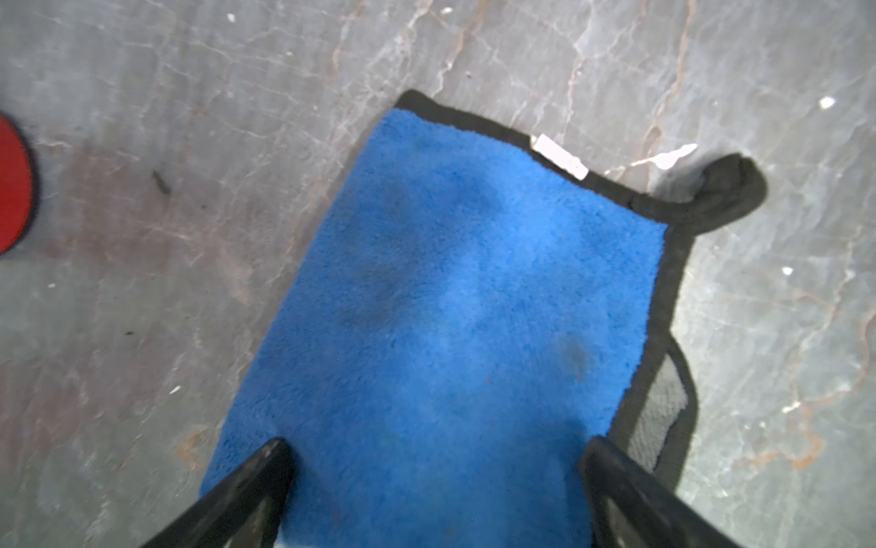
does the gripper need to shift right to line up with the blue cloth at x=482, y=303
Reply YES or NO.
YES.
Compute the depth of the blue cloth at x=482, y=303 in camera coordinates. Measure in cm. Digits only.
10
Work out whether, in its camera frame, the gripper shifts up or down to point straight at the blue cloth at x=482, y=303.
up
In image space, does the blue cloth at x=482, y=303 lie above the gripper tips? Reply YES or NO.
YES.
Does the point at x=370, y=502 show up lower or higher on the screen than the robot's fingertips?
Lower.
